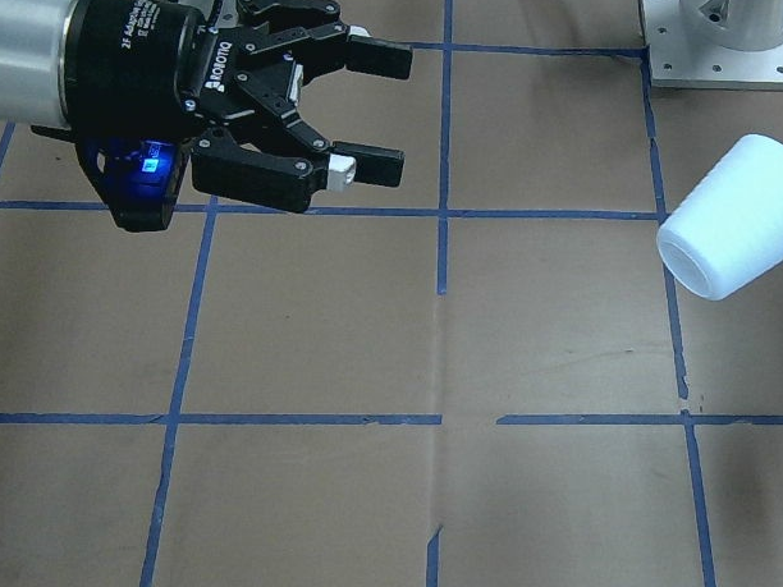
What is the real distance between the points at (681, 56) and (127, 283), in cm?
68.3
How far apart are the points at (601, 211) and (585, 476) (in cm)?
30.2
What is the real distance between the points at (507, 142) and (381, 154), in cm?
57.2
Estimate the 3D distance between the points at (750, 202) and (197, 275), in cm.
60.7
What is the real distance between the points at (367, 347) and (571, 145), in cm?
33.8
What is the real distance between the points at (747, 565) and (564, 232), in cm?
38.3
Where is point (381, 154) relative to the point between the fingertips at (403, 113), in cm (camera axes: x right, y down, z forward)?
-0.7, 2.9, -3.9
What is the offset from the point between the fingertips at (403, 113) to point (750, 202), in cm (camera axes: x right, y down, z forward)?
20.1, 4.9, 1.7
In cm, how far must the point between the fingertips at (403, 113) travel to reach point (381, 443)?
41.7
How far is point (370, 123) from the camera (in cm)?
103.1
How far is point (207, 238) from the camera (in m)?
0.943
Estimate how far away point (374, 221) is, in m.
0.955
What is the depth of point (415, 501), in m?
0.810
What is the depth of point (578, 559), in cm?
79.4
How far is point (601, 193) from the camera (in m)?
0.990
